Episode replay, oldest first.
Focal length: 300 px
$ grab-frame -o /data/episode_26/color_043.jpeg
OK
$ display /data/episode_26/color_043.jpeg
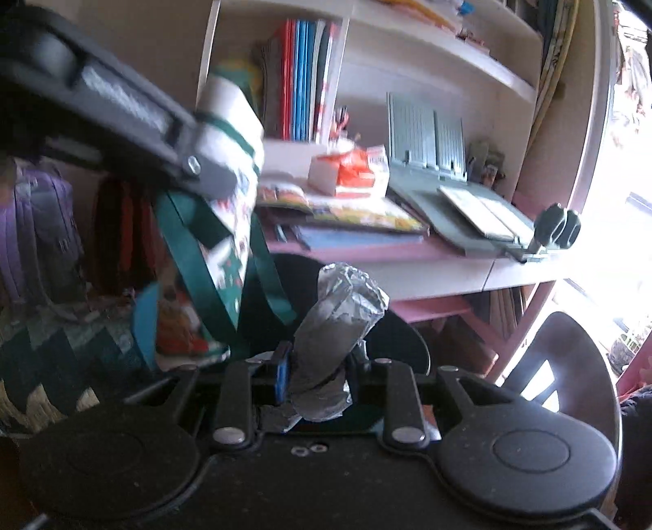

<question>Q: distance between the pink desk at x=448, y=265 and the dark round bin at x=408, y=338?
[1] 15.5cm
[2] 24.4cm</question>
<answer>[2]</answer>
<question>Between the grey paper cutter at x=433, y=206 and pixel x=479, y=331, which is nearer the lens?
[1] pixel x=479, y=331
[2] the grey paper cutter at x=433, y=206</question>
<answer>[2]</answer>
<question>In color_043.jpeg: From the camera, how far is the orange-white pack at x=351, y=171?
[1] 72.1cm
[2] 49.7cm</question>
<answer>[2]</answer>
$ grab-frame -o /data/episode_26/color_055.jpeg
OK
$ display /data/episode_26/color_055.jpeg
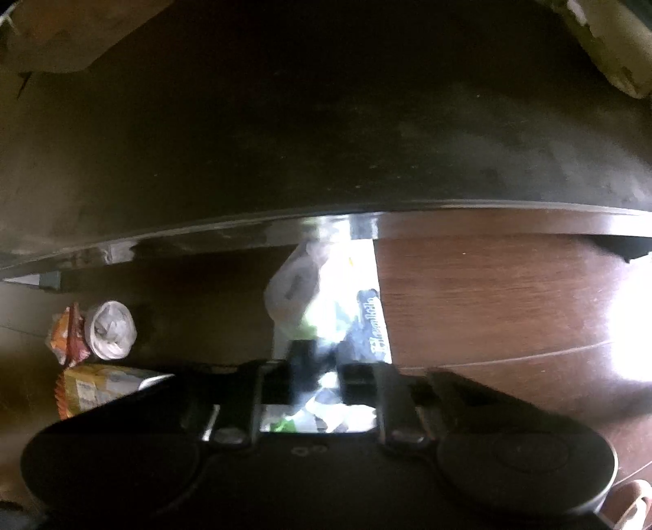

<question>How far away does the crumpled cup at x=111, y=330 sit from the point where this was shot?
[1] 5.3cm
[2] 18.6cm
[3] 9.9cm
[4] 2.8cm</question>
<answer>[2]</answer>
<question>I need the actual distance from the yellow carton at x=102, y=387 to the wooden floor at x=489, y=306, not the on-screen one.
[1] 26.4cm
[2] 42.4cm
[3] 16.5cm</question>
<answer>[1]</answer>
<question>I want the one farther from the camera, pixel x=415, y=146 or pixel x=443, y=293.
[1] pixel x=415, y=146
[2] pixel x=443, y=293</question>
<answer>[2]</answer>
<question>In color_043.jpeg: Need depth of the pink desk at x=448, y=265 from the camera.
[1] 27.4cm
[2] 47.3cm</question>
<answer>[2]</answer>
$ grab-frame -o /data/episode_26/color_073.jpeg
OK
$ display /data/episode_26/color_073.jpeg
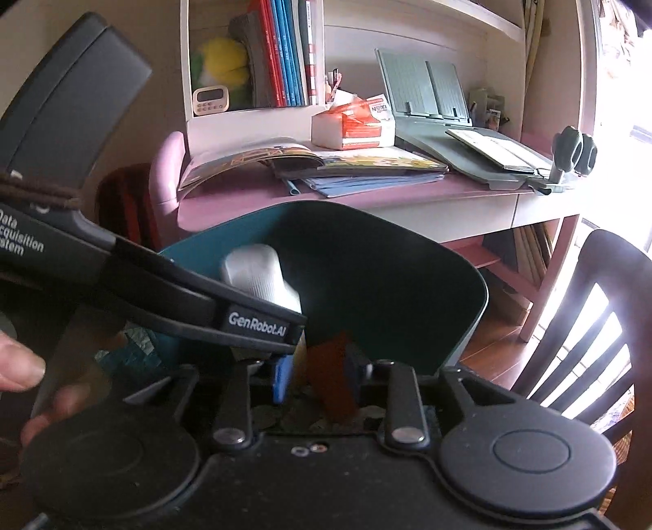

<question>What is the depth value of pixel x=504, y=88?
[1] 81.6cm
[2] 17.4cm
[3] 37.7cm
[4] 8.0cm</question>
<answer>[1]</answer>
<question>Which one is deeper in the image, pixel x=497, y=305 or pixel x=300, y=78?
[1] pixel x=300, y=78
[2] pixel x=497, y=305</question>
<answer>[2]</answer>
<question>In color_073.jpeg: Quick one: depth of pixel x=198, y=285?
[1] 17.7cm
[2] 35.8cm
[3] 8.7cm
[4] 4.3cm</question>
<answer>[3]</answer>
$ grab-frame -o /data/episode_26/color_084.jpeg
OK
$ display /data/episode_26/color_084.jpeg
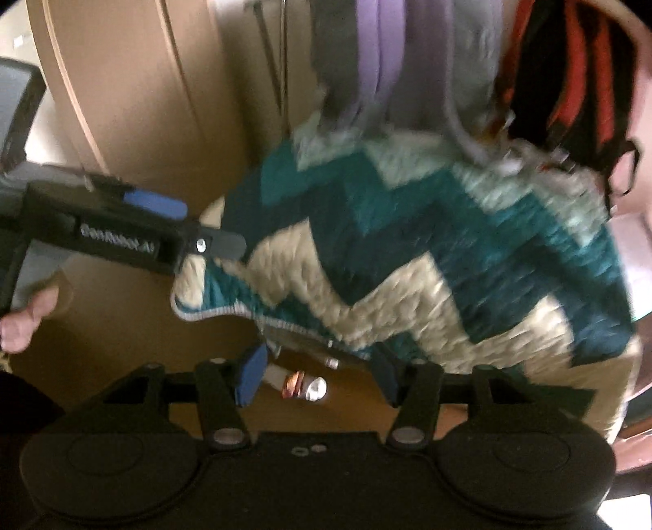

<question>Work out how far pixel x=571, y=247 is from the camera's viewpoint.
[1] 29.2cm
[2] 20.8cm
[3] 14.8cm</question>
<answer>[1]</answer>
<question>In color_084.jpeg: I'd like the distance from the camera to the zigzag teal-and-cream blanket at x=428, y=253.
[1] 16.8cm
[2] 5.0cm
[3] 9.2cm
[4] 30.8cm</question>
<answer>[4]</answer>
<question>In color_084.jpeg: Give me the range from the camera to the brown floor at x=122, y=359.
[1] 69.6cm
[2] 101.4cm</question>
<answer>[1]</answer>
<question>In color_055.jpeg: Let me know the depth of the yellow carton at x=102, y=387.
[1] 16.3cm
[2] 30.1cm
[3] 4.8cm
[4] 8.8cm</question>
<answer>[1]</answer>
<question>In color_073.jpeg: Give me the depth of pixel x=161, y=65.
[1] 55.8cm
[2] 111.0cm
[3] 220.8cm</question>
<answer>[1]</answer>
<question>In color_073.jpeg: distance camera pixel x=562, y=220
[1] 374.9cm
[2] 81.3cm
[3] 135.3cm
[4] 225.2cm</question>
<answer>[2]</answer>
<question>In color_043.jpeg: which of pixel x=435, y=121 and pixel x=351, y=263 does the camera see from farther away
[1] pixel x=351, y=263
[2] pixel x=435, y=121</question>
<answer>[2]</answer>
